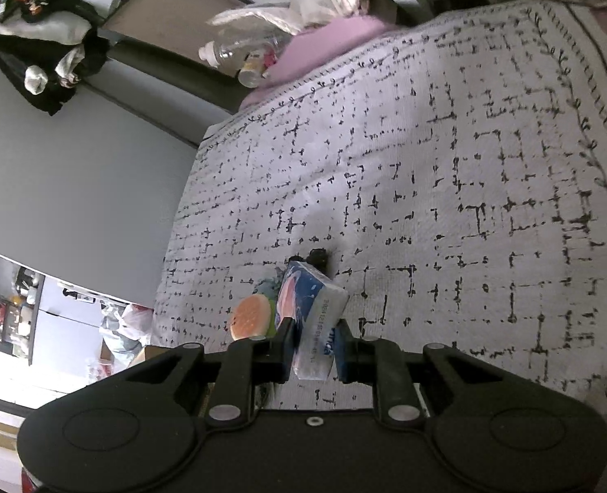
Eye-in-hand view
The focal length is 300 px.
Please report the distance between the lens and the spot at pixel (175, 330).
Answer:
About 0.468 metres.
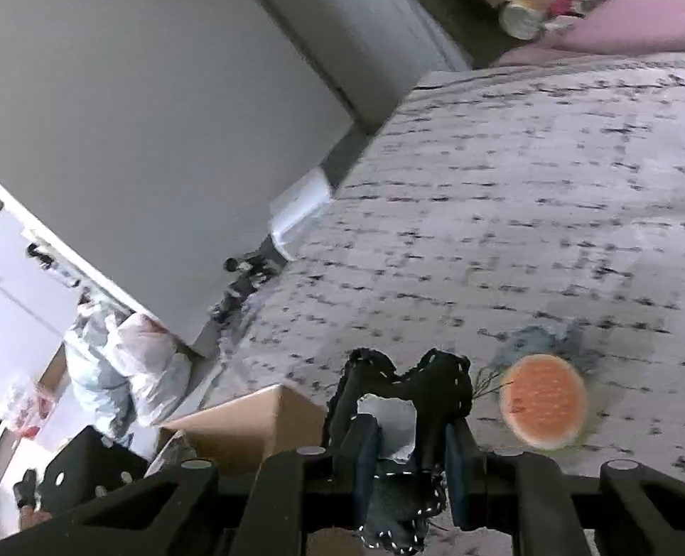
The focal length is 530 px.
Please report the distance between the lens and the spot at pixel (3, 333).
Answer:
About 2.123 metres.
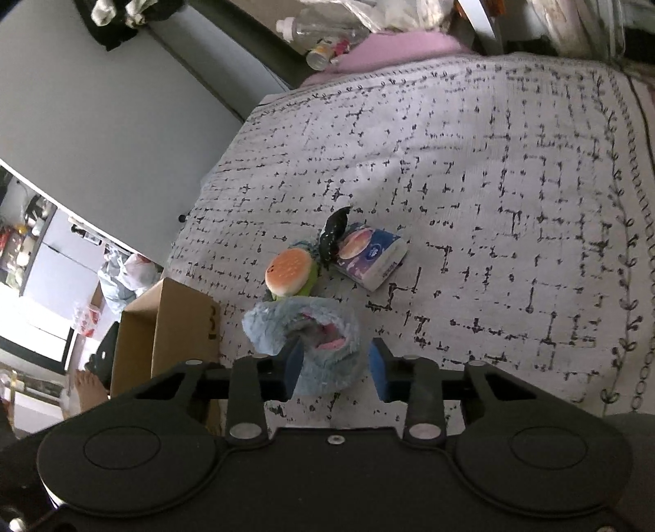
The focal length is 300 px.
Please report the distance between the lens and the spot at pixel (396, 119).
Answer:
About 0.363 metres.
